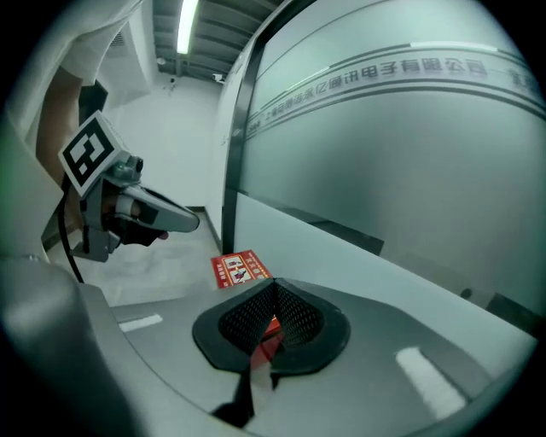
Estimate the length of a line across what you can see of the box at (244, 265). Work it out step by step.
Physical span ≈ 18.4 cm
Opposite edges: (214, 273), (261, 262)
Span in the image = sqrt((261 - 214)^2 + (273 - 262)^2) = 48 px
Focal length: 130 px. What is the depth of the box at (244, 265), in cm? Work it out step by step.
Distance from the camera = focal length * physical span / span in the image = 130 * 18.4 / 48 = 49.8 cm
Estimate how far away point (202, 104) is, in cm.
211.7
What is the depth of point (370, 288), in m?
0.258
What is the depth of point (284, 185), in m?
0.561
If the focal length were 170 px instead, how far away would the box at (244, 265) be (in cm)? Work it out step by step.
Distance from the camera = focal length * physical span / span in the image = 170 * 18.4 / 48 = 65.2 cm
